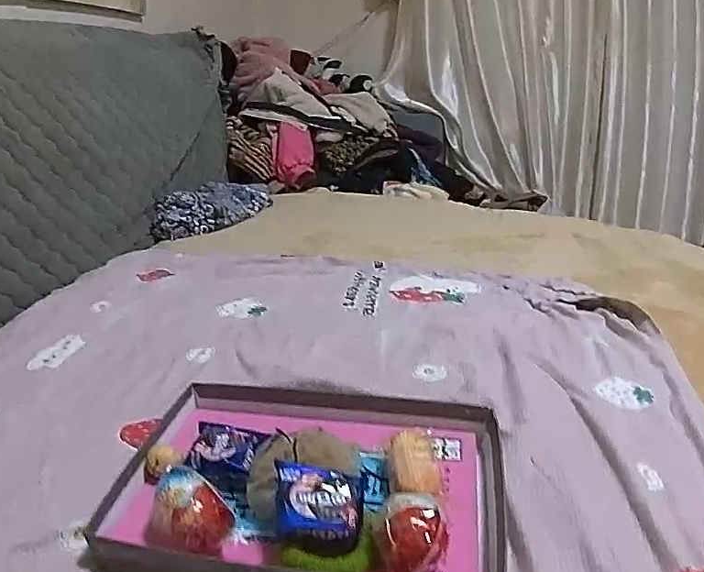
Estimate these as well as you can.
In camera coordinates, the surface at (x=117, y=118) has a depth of 125.4 cm.
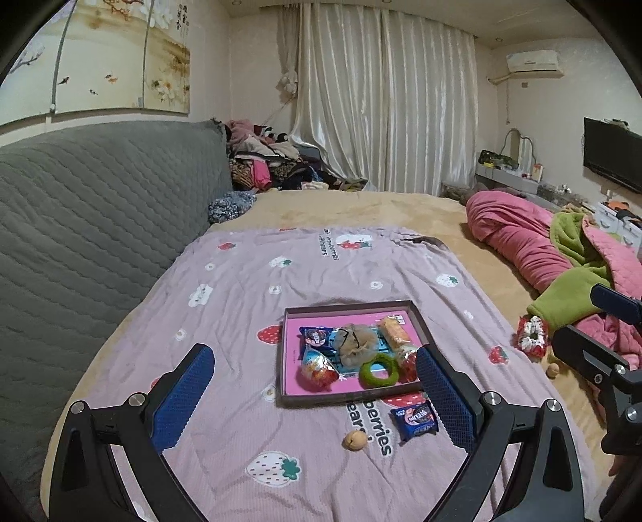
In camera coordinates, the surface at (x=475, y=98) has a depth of 198.3 cm.
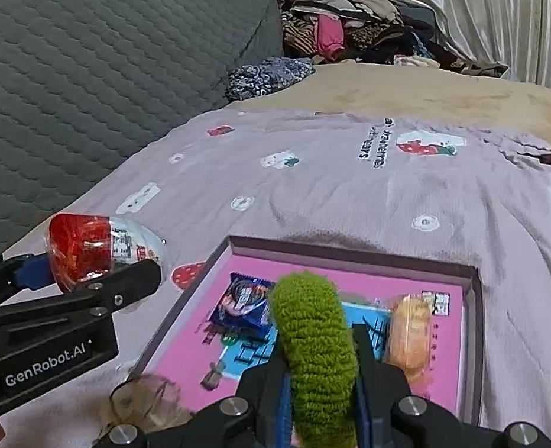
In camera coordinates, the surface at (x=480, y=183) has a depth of 50.4 cm.
